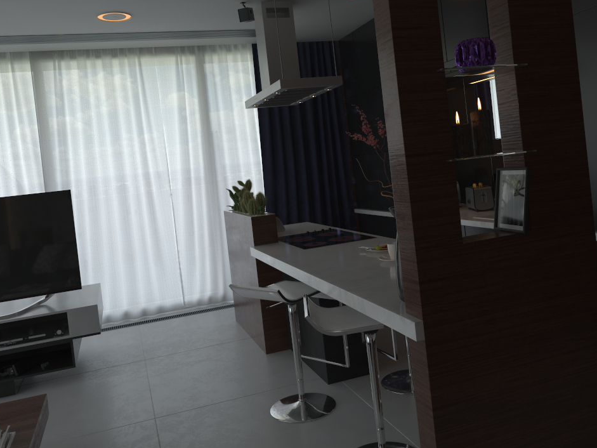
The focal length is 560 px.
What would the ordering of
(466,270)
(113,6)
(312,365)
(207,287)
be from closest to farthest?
(466,270)
(312,365)
(113,6)
(207,287)

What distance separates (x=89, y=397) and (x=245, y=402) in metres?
1.06

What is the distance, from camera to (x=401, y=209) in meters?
1.81

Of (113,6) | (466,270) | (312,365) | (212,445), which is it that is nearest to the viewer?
(466,270)

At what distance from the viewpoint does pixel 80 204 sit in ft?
17.0

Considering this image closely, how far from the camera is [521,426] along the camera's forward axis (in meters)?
1.94

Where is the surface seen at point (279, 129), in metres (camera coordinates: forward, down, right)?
(5.65, -0.96, -0.19)

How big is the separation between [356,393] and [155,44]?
3.63 meters

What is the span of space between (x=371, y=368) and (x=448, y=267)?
77cm

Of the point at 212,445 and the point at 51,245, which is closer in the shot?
the point at 212,445

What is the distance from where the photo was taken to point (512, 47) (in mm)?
1843

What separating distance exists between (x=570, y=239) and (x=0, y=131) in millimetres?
4768

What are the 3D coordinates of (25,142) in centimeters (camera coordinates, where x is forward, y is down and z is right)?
(502, -73, -246)

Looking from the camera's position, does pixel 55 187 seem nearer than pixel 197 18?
No

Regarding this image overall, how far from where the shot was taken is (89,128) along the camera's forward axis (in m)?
5.15

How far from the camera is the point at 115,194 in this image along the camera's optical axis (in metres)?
5.33

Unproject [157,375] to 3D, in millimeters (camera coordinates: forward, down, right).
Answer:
(3853, 999, -940)

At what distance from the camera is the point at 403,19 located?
171cm

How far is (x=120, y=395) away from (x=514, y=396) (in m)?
2.50

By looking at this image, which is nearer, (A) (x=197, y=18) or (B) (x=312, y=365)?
(B) (x=312, y=365)

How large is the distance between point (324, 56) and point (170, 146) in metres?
1.87

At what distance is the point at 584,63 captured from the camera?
2.86 m

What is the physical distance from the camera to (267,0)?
162 inches
